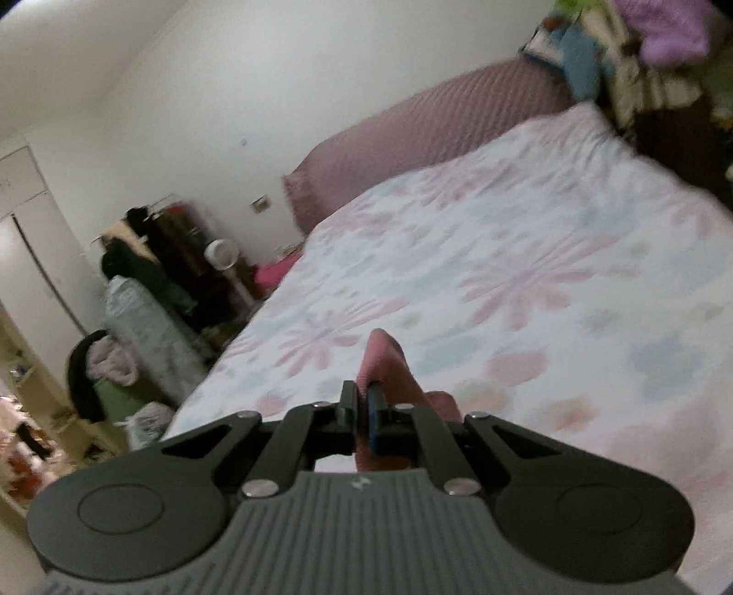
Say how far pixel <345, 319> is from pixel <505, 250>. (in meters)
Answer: 0.52 meters.
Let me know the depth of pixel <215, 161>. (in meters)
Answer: 2.42 meters.
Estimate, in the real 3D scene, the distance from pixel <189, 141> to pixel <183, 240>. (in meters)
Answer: 0.85 meters.
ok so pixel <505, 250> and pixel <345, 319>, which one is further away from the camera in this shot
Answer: Pixel <345, 319>.
